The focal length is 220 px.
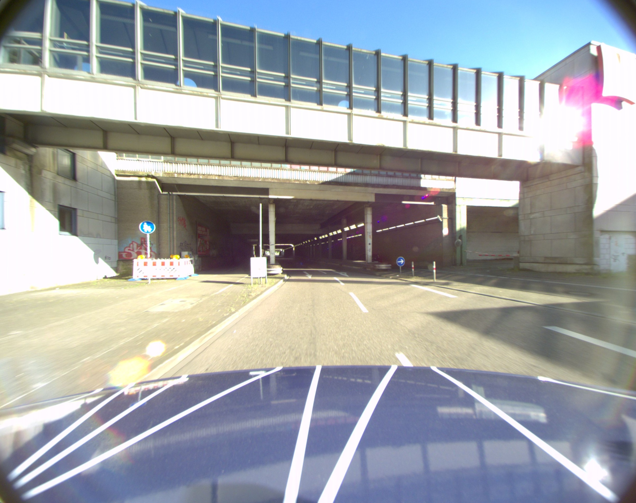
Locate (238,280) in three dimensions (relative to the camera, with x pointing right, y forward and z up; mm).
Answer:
(-4620, 12740, -1499)

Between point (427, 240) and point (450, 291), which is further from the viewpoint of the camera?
point (427, 240)

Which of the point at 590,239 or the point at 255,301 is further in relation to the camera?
the point at 590,239

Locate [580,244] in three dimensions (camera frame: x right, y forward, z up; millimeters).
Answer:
(13129, 11205, 505)

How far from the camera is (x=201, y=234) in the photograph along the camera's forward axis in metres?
19.2

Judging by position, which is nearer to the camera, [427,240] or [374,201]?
[374,201]

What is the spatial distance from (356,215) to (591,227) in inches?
769

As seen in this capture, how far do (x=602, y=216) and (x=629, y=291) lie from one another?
16.4 feet

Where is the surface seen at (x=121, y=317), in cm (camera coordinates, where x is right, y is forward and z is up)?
(-486, 547, -155)

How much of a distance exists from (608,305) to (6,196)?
63.8ft

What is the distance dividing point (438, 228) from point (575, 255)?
27.4 ft

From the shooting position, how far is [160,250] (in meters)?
14.1

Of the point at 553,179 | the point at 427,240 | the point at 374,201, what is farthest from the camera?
the point at 427,240

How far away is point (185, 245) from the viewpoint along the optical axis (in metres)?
15.9

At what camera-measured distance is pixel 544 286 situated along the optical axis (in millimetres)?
9517

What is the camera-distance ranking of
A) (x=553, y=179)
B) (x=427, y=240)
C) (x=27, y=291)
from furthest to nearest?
(x=427, y=240) > (x=553, y=179) > (x=27, y=291)

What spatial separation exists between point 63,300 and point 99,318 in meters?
3.43

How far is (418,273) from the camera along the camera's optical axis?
1608 cm

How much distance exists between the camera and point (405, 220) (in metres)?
23.6

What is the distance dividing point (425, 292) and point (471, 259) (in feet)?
73.0

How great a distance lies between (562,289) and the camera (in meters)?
8.66

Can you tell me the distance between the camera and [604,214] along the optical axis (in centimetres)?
1097

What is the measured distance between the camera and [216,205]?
2093 centimetres
